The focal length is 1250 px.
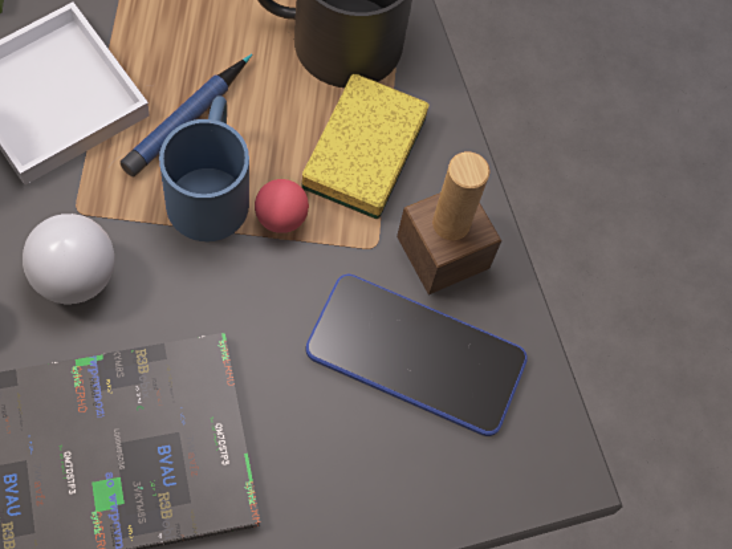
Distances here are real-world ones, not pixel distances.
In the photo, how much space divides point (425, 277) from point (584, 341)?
89.9 centimetres

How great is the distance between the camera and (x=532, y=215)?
6.175 ft

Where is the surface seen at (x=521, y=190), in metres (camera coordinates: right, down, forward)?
(0.235, -0.127, 1.898)

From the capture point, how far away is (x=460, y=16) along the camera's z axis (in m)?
2.015

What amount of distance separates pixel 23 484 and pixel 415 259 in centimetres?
33.2

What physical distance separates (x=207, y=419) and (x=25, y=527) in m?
0.145

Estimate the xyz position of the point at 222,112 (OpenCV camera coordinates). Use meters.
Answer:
(-0.109, -0.123, 0.940)

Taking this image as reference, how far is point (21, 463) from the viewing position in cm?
87.5

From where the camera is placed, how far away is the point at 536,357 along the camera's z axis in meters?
0.953

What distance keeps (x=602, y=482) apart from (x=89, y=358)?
0.385 metres

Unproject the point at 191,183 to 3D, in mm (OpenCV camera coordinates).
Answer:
(-137, -72, 981)

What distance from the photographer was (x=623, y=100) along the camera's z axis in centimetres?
197.7

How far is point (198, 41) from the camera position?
3.407 ft

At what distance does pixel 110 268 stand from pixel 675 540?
1.060m

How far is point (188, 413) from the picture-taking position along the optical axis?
899 millimetres

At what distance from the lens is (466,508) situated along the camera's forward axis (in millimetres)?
902

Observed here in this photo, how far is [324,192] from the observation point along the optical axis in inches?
38.63
